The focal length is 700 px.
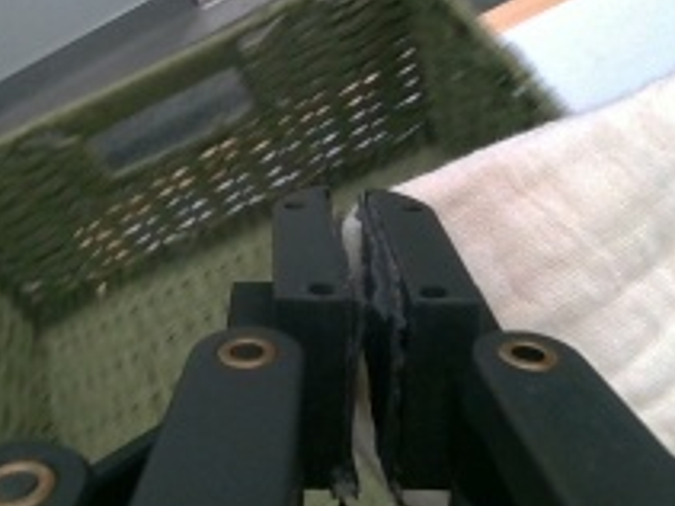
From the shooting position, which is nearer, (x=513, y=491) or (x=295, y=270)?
(x=513, y=491)

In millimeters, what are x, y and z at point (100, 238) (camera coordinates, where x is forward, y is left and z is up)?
(374, 130, 8)

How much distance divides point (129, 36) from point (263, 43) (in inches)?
57.62

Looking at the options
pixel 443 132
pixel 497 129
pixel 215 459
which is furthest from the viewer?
pixel 443 132

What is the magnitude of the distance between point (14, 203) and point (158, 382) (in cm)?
11.4

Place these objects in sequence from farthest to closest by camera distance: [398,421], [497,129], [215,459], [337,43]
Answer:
1. [337,43]
2. [497,129]
3. [398,421]
4. [215,459]

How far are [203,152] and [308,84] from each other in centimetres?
6.4

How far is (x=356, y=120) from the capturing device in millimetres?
377

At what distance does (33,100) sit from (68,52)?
0.472 ft

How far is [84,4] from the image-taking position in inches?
61.45

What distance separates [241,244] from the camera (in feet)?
1.264

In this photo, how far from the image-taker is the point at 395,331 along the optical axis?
8.9 cm

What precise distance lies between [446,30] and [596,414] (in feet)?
0.839

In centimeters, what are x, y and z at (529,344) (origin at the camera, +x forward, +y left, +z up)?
(8.0, -2.2, -1.0)

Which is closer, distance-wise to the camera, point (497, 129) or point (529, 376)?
point (529, 376)

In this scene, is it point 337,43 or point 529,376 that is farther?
point 337,43

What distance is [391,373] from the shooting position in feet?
0.289

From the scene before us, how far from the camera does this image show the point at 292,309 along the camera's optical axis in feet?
0.279

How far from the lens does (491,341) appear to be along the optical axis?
0.080m

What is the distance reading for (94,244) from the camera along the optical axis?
376mm

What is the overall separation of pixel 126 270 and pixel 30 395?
0.088m

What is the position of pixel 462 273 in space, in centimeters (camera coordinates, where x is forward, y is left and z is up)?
(9.0, -1.6, -0.3)

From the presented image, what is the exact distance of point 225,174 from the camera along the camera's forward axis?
0.374 meters
